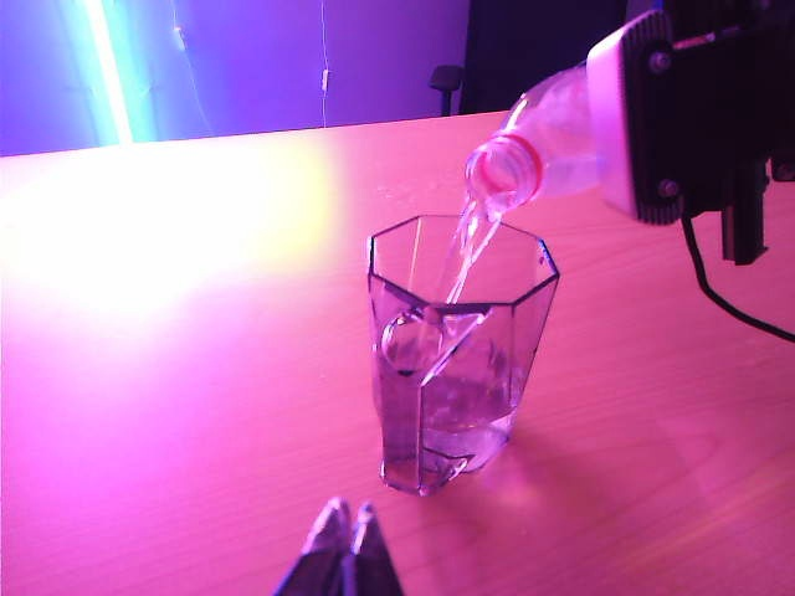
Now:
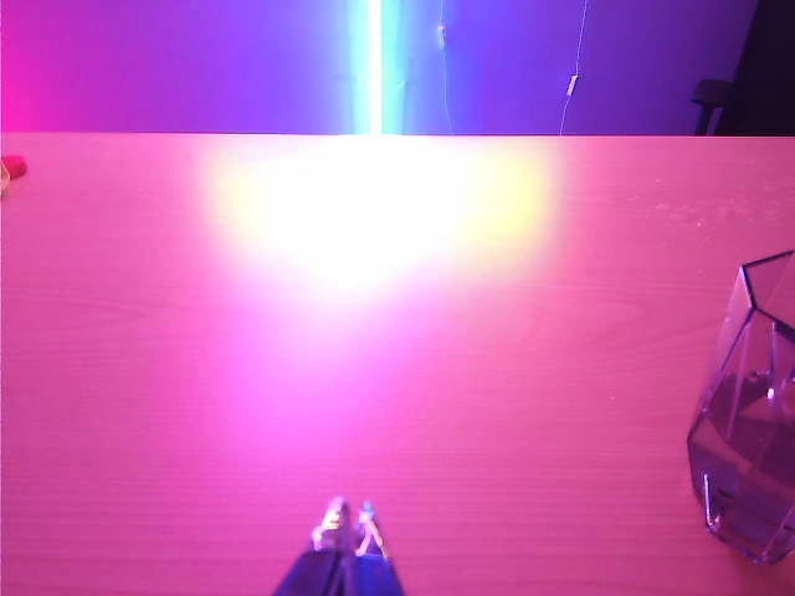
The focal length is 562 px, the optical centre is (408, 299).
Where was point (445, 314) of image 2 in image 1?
[156, 331]
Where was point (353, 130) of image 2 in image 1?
[99, 143]
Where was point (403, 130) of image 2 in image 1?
[157, 137]
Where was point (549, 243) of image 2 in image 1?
[273, 239]
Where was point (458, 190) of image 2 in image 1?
[181, 197]
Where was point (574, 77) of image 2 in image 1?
[326, 72]
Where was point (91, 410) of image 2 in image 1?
out of view
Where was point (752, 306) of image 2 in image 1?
[369, 272]
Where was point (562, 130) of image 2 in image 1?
[325, 123]
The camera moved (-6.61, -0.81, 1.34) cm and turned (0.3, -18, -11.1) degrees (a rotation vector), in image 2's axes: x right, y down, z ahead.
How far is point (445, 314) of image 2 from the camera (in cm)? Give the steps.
In image 1: (156, 331)
Lens distortion: small
Without the rotation = (156, 331) rotated by (-0.3, 18, 11.1) degrees = (345, 302)
Shift in x = 345 − 445 = -100 px
Pixels from centre = 345 − 408 = -63 px
Depth = (focal length × move right − pixels from centre × move ahead) ÷ shift = (562 × (-6.61) − (-63) × 1.34) ÷ (-100) = (-3714.82 − (-84.42)) ÷ (-100) = -3630.4 ÷ (-100) = 36.3 cm
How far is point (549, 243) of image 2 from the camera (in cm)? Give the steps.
In image 1: (273, 239)
Lens distortion: small
Without the rotation = (273, 239) rotated by (-0.3, 18, 11.1) degrees = (465, 236)
Shift in x = 465 − 549 = -84 px
Pixels from centre = 465 − 408 = 57 px
Depth = (focal length × move right − pixels from centre × move ahead) ÷ shift = (562 × (-6.61) − 57 × 1.34) ÷ (-84) = (-3714.82 − 76.38) ÷ (-84) = -3791.2 ÷ (-84) = 45.1 cm
